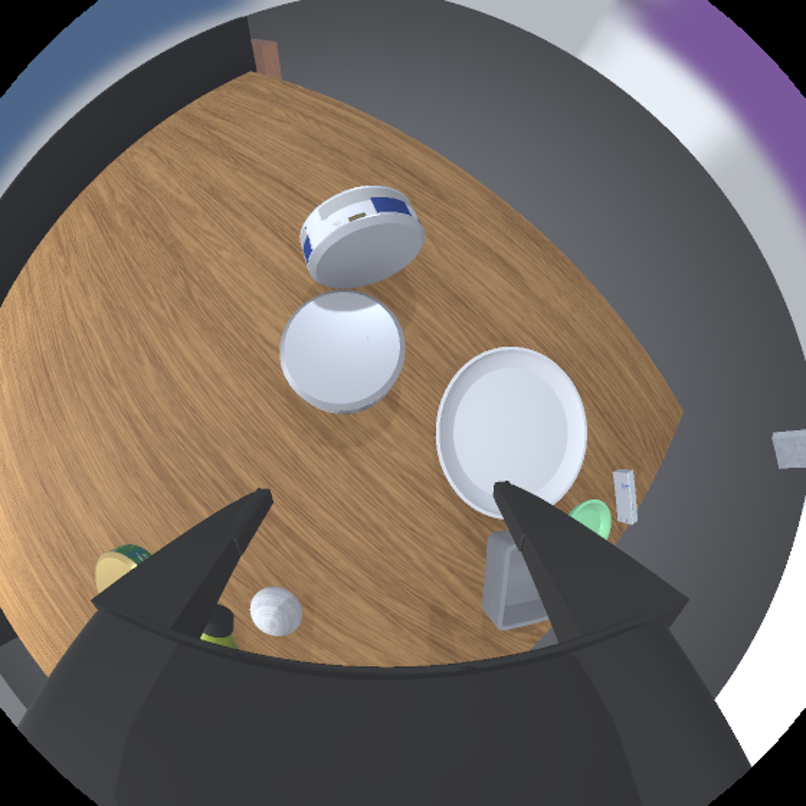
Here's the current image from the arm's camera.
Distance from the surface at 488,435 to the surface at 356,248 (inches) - 6.5 in
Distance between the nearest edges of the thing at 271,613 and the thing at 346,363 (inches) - 5.4 in
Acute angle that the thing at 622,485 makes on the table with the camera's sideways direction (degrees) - 77 degrees
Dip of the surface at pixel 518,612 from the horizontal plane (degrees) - 89 degrees
